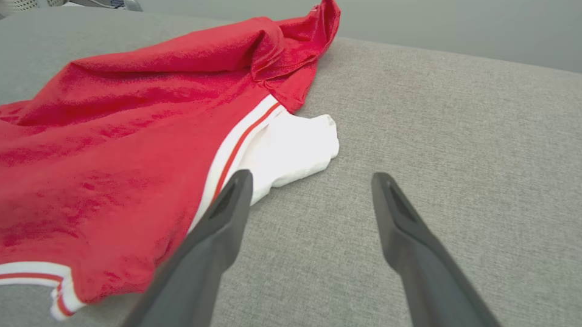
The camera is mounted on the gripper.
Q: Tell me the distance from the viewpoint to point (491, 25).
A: 0.463 meters
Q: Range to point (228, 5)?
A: 0.632 meters
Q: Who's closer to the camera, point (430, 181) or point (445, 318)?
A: point (445, 318)
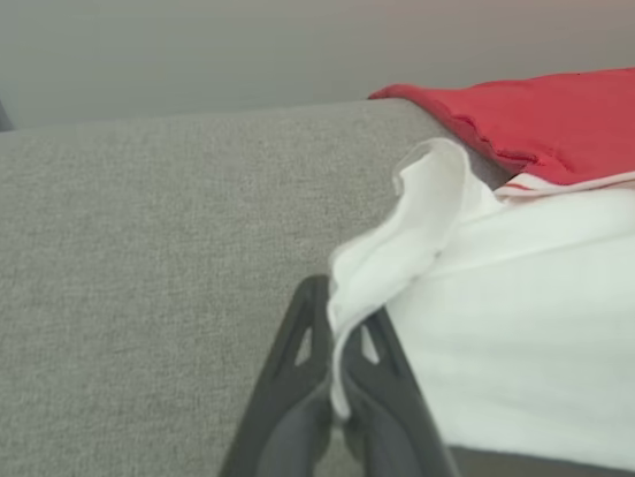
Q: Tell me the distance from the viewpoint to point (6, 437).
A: 0.178 meters
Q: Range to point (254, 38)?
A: 0.505 meters
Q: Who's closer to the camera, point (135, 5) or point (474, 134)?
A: point (474, 134)
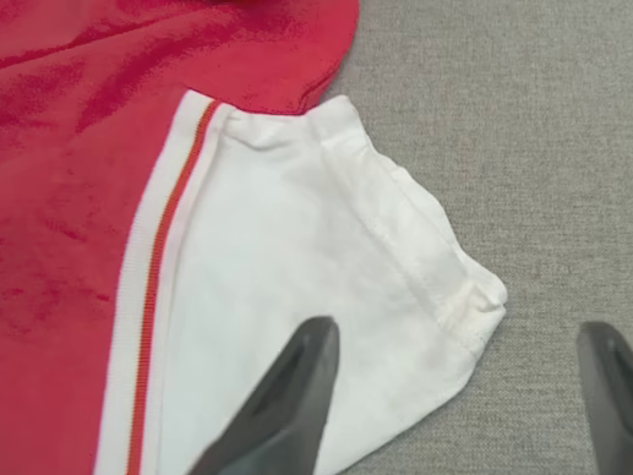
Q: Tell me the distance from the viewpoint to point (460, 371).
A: 0.173 meters
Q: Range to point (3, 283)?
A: 0.219 meters
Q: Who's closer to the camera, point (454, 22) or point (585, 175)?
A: point (585, 175)
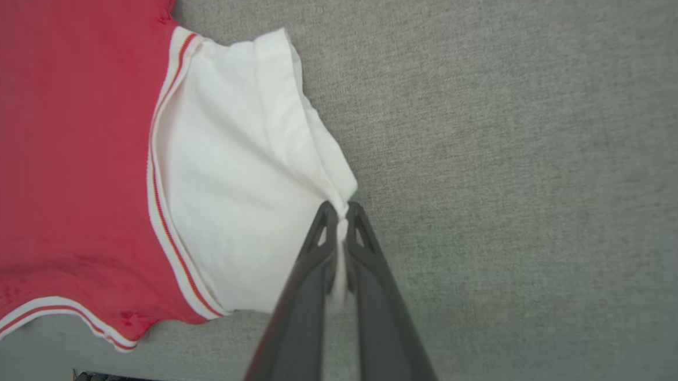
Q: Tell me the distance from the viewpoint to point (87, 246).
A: 0.166 meters
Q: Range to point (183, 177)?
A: 0.138 meters
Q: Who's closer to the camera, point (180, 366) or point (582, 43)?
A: point (582, 43)
